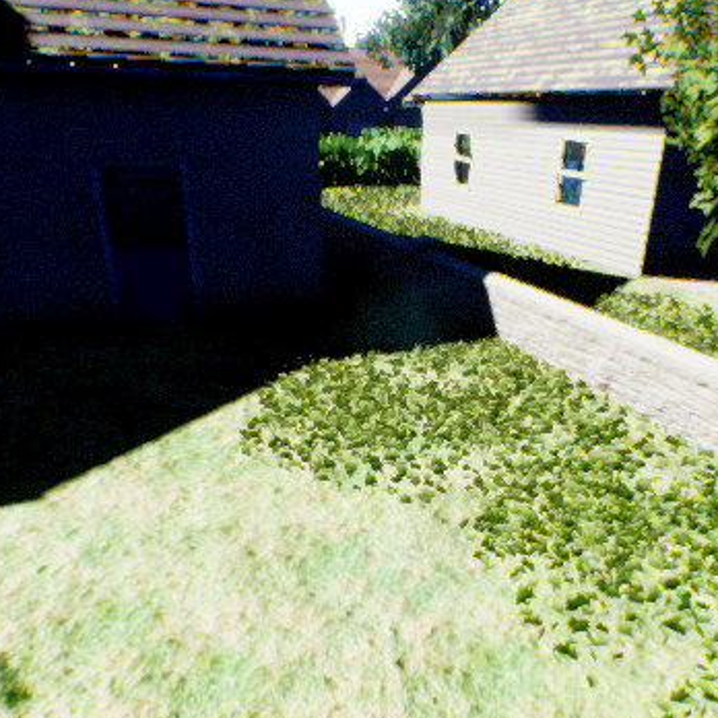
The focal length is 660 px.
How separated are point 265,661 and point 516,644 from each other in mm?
1527

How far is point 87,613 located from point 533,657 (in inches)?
111

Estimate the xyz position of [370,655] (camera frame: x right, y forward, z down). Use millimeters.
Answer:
(74, 3785, 1785)

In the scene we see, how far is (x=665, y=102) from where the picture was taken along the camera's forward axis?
8160mm

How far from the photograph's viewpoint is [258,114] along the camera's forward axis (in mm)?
10027

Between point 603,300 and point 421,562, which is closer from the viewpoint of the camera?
point 421,562

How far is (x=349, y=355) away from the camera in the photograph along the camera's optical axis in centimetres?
893

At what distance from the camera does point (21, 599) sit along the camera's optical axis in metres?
4.34

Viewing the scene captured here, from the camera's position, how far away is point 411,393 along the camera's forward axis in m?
7.55

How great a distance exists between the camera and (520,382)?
7.80 metres

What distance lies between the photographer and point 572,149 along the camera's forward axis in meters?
23.7

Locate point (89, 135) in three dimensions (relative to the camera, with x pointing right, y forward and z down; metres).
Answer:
(-3.49, 9.35, -2.87)

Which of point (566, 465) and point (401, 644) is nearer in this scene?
point (401, 644)

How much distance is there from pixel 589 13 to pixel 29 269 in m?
14.6

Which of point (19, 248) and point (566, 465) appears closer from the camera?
point (566, 465)

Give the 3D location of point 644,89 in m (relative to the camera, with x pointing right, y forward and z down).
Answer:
(5.43, 12.77, -4.99)

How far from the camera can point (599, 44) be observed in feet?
50.5

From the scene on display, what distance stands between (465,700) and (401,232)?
15.8 m

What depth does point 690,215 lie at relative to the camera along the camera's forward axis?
44.5ft

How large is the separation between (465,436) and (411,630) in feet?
9.08

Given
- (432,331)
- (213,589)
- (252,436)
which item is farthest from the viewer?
(432,331)

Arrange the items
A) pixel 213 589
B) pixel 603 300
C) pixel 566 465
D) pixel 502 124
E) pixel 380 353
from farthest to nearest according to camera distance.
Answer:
1. pixel 502 124
2. pixel 603 300
3. pixel 380 353
4. pixel 566 465
5. pixel 213 589

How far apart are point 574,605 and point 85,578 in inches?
131
